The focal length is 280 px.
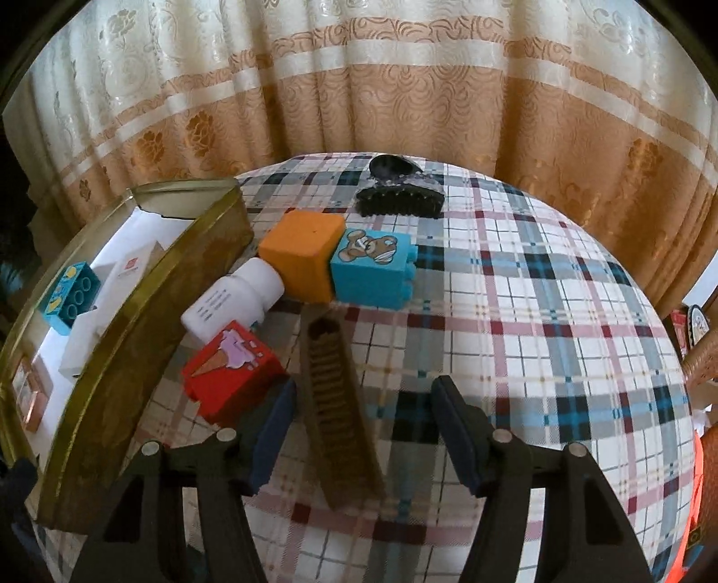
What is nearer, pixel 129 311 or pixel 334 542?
pixel 334 542

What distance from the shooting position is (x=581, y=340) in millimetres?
124

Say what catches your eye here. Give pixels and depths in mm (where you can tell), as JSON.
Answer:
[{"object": "white bottle", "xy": [235, 296], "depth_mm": 127}, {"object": "red ice-cream brick", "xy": [231, 372], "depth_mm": 102}, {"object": "tray wall", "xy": [147, 314], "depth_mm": 119}, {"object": "brown comb", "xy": [335, 394], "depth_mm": 114}, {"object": "orange block", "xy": [303, 255], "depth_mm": 136}, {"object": "woven basket", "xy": [704, 363]}]

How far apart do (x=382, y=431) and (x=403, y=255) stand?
8.6 cm

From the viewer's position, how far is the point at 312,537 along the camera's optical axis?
8.4 cm

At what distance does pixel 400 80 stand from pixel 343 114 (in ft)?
0.28

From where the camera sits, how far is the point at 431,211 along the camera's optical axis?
20.3cm

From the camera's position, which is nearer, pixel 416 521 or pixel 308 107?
pixel 416 521

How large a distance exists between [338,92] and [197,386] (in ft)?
1.15

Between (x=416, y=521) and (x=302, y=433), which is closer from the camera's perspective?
(x=416, y=521)

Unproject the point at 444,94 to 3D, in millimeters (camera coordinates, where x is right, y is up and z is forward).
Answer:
(95, 248, 238)

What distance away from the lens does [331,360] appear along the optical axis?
125 millimetres

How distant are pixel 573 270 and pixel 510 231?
5.9cm

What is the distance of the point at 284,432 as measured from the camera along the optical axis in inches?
3.74

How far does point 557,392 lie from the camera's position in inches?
4.32

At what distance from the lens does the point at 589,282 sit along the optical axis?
0.477 ft

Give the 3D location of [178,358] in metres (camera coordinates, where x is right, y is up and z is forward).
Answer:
(-0.115, -0.031, 0.144)

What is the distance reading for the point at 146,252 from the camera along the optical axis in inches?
6.29
